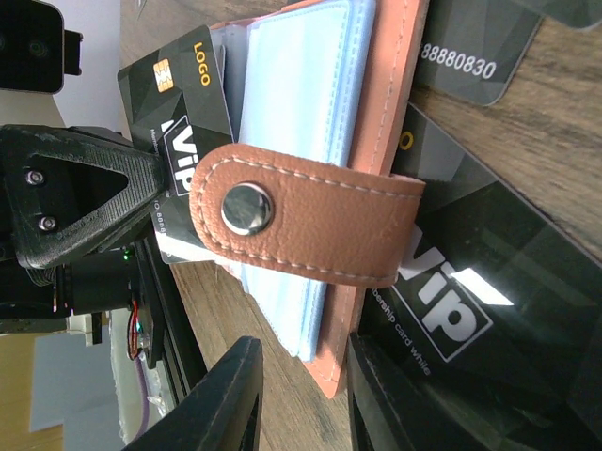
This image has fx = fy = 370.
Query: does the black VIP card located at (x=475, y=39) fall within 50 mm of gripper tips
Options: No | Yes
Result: No
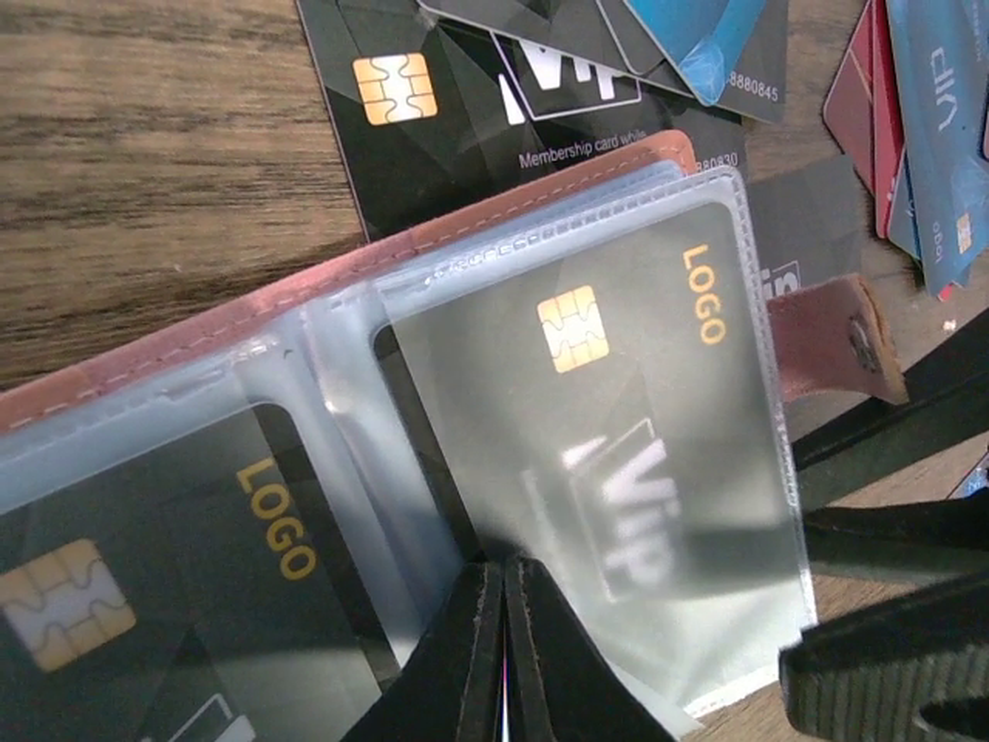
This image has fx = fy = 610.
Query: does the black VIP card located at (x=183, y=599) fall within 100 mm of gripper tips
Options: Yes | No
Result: Yes
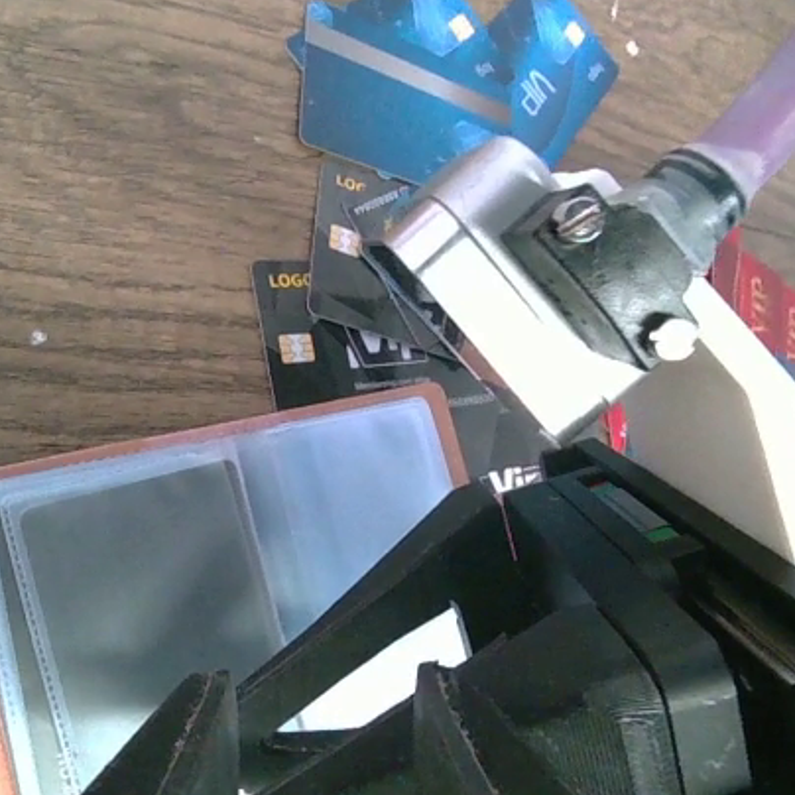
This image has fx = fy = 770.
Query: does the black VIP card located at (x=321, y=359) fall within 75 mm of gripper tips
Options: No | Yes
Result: No
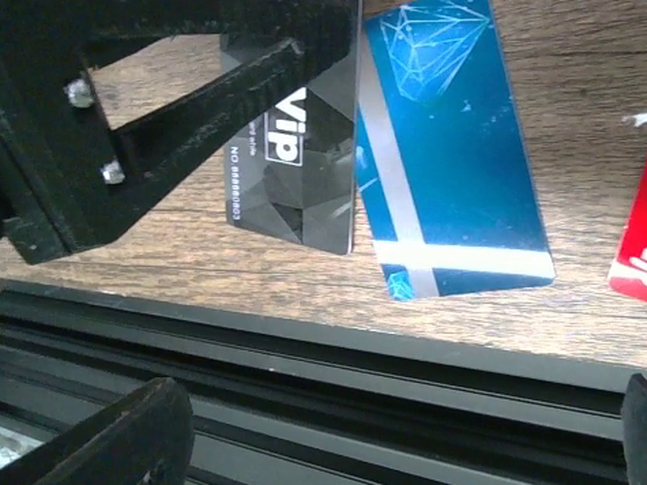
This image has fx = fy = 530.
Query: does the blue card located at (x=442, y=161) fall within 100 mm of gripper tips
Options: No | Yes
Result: Yes
